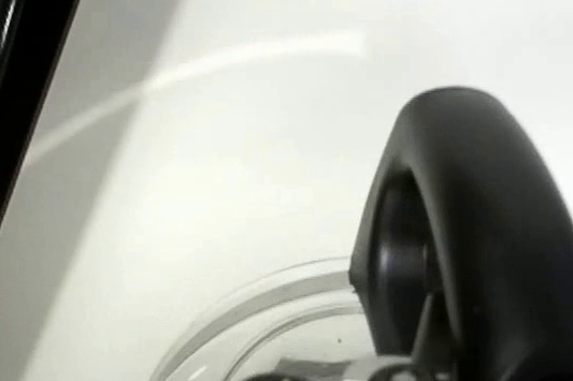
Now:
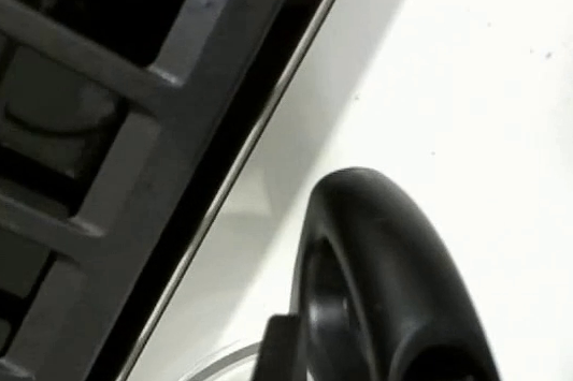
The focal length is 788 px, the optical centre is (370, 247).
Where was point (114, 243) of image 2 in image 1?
out of view
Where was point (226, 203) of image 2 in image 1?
out of view
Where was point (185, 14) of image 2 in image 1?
out of view
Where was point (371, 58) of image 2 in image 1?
out of view
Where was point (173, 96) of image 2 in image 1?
out of view
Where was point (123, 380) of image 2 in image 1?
out of view
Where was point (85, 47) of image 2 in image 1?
out of view
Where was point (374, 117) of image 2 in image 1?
out of view
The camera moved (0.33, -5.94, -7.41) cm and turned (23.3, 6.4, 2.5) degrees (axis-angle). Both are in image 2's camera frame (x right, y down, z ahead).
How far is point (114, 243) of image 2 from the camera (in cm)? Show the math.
Match in image 1: out of view, so can't triangulate
Estimated depth ≈ 24.1 cm
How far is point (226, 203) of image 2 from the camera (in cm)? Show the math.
Match in image 1: out of view, so can't triangulate
Estimated depth ≈ 28.3 cm
